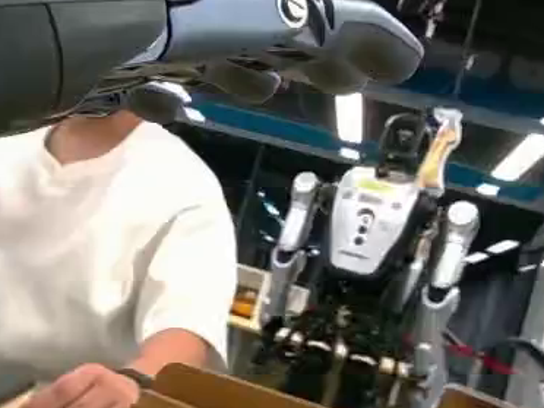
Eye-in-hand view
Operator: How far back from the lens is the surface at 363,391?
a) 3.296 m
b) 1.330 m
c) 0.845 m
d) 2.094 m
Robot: d) 2.094 m
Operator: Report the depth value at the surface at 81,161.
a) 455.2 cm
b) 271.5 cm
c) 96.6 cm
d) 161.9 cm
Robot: c) 96.6 cm
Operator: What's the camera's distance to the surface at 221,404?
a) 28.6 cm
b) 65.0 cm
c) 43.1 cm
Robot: a) 28.6 cm
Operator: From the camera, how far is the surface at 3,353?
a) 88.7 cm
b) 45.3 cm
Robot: a) 88.7 cm
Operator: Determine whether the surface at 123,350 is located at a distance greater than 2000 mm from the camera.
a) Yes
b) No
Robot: b) No
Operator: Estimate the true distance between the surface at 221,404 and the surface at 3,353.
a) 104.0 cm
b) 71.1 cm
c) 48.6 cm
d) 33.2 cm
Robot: b) 71.1 cm
